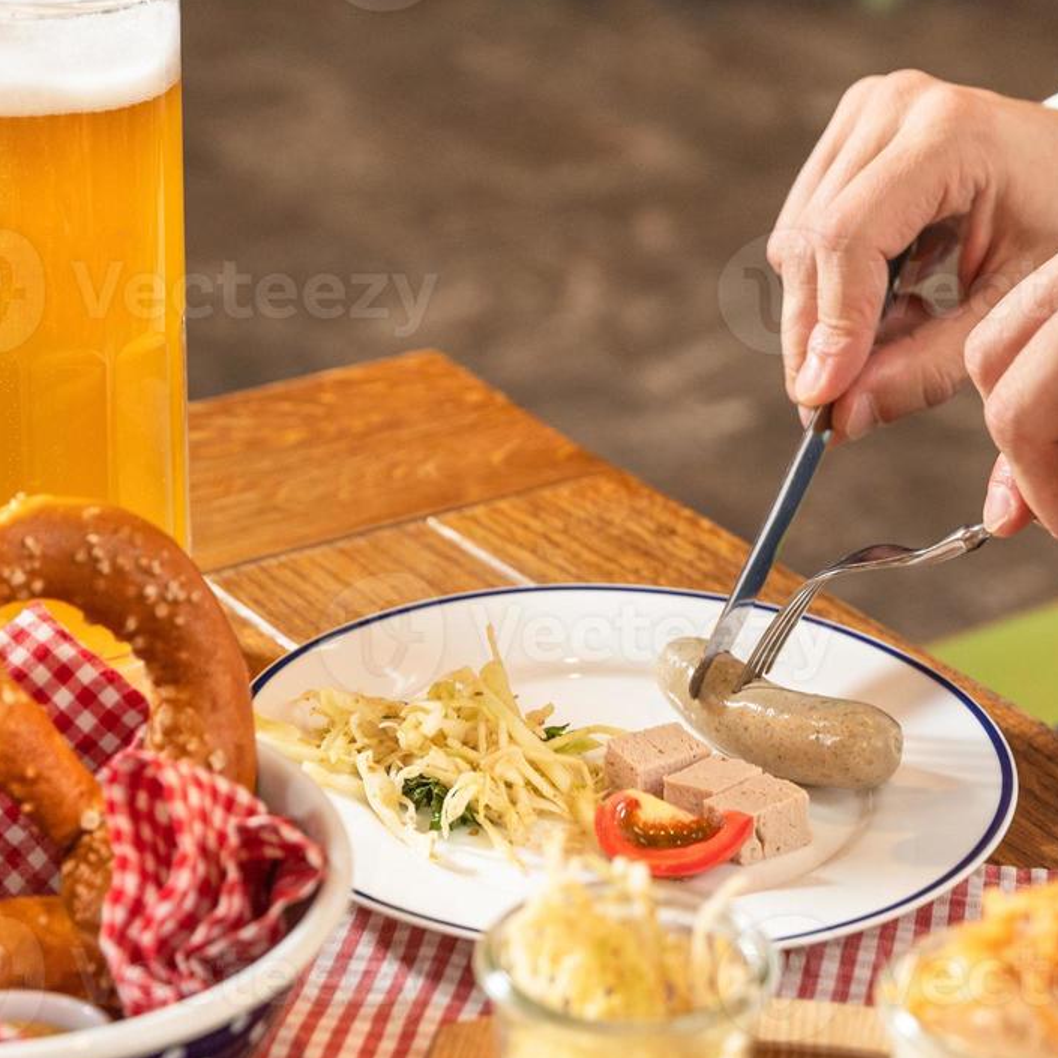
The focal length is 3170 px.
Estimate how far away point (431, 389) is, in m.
1.349
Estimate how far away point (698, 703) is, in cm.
107.5
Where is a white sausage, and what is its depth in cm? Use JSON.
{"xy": [782, 724], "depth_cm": 104.6}
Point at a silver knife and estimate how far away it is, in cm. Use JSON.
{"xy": [781, 509], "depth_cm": 111.8}
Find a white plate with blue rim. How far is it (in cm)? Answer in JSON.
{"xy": [626, 694], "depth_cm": 110.9}
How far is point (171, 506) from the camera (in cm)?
112.3
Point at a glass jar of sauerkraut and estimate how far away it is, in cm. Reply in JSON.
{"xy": [629, 1042], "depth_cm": 78.5}
